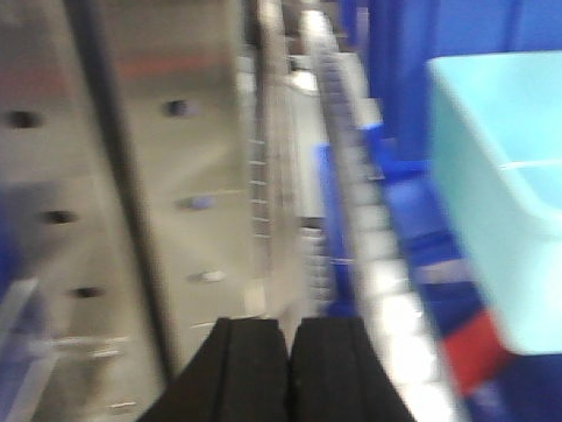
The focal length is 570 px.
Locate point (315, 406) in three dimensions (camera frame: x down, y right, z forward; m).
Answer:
(0.028, 0.005, 0.085)

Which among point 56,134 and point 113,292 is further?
point 113,292

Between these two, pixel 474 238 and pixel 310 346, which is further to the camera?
pixel 474 238

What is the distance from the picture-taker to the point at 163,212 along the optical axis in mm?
278

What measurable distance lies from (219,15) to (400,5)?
9.56 inches

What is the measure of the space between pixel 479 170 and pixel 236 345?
28.8cm

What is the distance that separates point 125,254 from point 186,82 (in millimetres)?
101

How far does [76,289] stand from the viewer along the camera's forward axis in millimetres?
302

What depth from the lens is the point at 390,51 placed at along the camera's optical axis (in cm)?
46.5

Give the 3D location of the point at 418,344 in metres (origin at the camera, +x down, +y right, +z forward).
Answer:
(0.080, 0.082, 0.354)

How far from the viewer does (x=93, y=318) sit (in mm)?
315

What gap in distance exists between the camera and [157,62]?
233 mm

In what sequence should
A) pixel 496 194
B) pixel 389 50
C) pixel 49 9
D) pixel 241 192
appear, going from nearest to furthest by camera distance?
1. pixel 49 9
2. pixel 241 192
3. pixel 496 194
4. pixel 389 50

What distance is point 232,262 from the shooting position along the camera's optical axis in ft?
0.981

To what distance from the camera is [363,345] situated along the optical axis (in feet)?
0.331

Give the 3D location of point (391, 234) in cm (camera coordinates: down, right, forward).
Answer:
(1.8, 8.5, 45.1)

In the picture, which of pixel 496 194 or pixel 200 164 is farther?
pixel 496 194

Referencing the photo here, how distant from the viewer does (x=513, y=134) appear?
488 millimetres

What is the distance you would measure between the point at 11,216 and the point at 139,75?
0.102 m

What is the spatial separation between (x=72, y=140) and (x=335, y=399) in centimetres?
20.1

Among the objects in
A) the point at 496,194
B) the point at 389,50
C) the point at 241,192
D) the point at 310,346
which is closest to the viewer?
the point at 310,346

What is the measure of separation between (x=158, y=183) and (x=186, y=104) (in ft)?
0.145

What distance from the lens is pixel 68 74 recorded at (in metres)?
0.233
